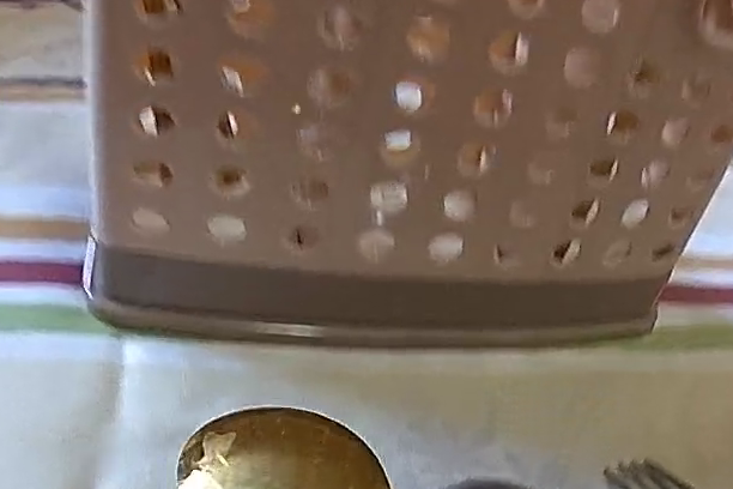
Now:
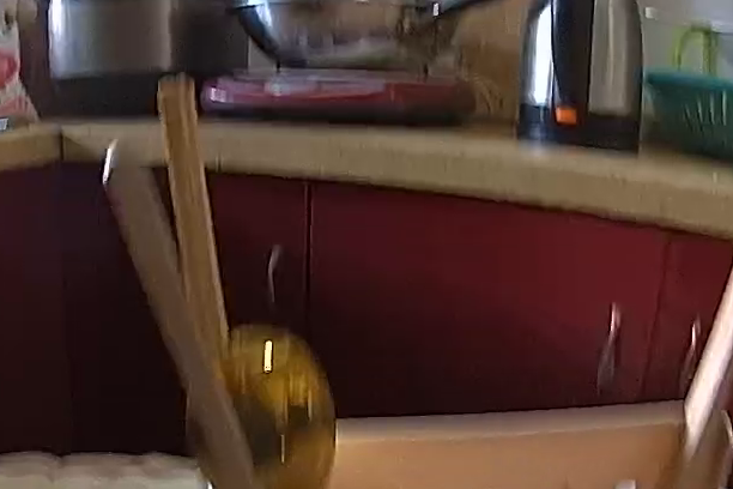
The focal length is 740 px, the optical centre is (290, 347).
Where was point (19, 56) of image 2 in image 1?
out of view
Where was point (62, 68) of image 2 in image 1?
out of view
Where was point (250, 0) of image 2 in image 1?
out of view
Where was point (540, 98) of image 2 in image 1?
out of view
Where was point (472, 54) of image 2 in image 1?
out of view
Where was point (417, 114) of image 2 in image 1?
out of view
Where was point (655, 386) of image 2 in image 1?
hidden
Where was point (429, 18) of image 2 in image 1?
out of view
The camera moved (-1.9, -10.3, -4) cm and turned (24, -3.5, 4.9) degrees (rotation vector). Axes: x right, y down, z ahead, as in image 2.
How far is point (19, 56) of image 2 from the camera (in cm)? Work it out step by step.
Same point in image 1: out of view, so can't triangulate
Depth ≈ 107.6 cm
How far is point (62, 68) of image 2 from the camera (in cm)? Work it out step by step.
Same point in image 1: out of view, so can't triangulate
Depth ≈ 99.8 cm
